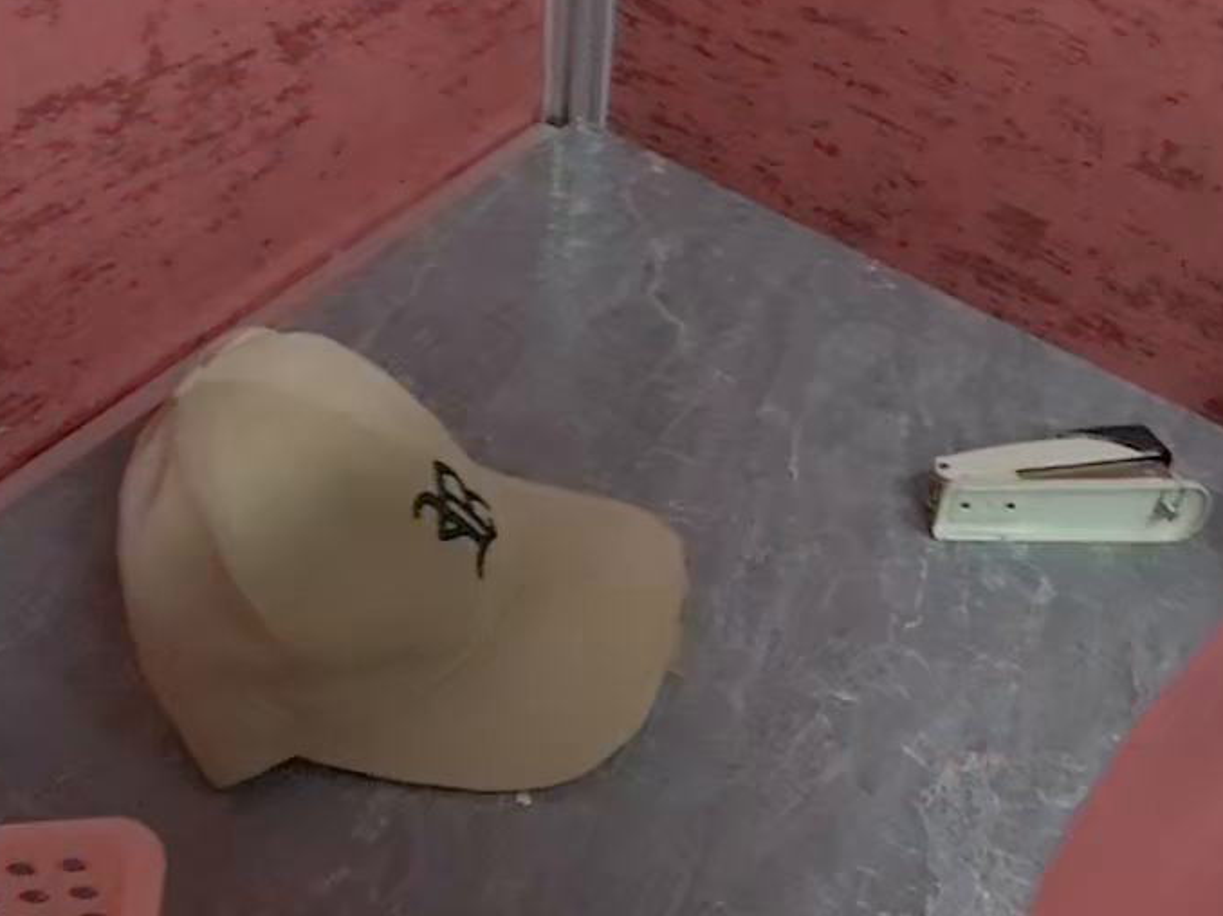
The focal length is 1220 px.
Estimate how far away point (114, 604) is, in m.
0.536
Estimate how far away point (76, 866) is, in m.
0.389
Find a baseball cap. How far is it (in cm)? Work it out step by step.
Location: (401, 610)
Edges: (119, 557), (683, 565)
Span in the image = √((683 − 119)² + (565 − 557)²) = 564 px
Physical span ≈ 23.3 cm
Distance from the camera = focal length × physical span / span in the image = 1220 × 23.3 / 564 = 50.4 cm
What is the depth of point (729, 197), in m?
0.826
